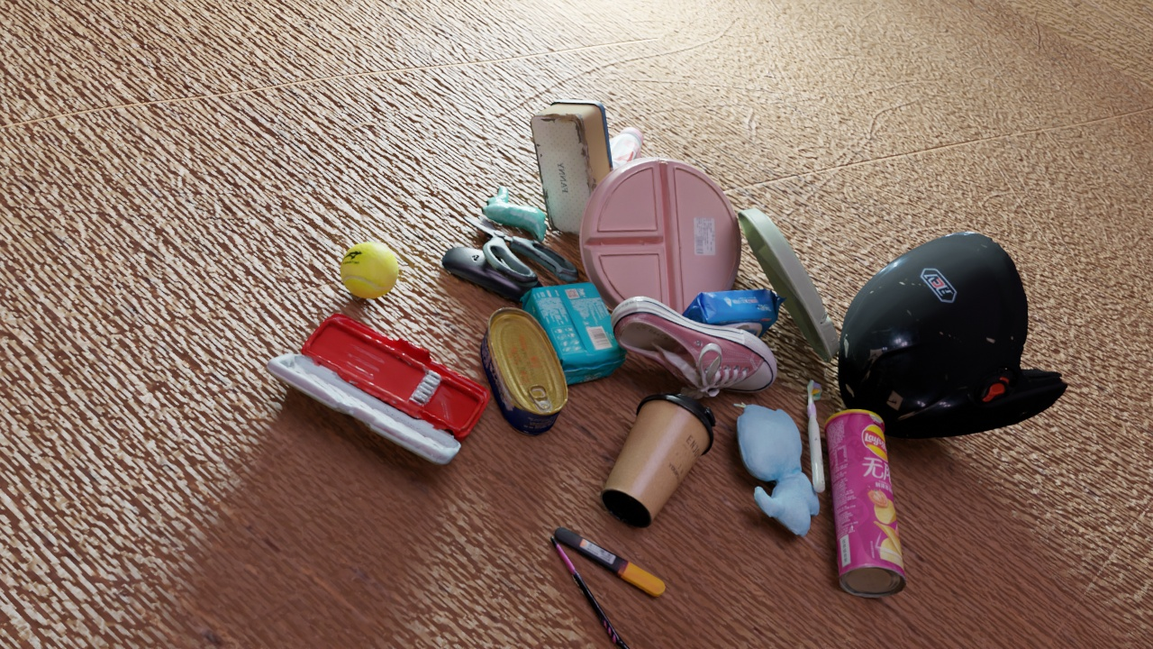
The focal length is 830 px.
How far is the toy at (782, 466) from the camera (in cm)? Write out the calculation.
Edge pixels: (758, 405), (796, 535)
Actual size across the view ≈ 15.8 cm
Apparent size = √((796 - 758)² + (535 - 405)²) = 135 px
Distance from the camera = focal length · actual size / apparent size = 830 · 15.8 / 135 = 97.1 cm
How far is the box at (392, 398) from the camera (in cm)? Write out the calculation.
Edge pixels: (269, 360), (453, 459)
Actual size across the view ≈ 21.5 cm
Apparent size = √((453 - 269)² + (459 - 360)²) = 209 px
Distance from the camera = focal length · actual size / apparent size = 830 · 21.5 / 209 = 85.4 cm
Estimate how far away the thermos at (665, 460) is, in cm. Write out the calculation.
Edge pixels: (688, 396), (632, 526)
Actual size across the view ≈ 15.3 cm
Apparent size = √((688 - 632)² + (526 - 396)²) = 142 px
Distance from the camera = focal length · actual size / apparent size = 830 · 15.3 / 142 = 89.4 cm
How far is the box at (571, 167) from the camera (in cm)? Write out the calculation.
Edge pixels: (557, 100), (578, 232)
Actual size across the view ≈ 17.6 cm
Apparent size = √((578 - 557)² + (232 - 100)²) = 134 px
Distance from the camera = focal length · actual size / apparent size = 830 · 17.6 / 134 = 109.0 cm
